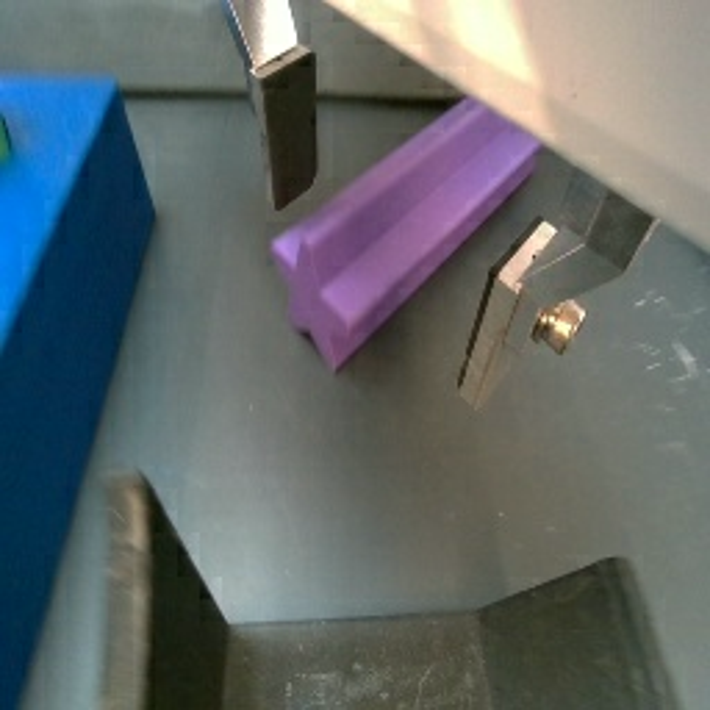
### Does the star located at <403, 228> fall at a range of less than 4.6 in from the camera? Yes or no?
no

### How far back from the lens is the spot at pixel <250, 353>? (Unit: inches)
6.8 in

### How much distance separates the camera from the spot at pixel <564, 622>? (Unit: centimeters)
10.4 cm

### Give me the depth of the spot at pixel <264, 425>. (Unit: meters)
0.158 m

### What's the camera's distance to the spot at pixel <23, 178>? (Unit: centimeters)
14.2 cm

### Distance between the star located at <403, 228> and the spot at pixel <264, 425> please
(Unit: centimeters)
7.7 cm

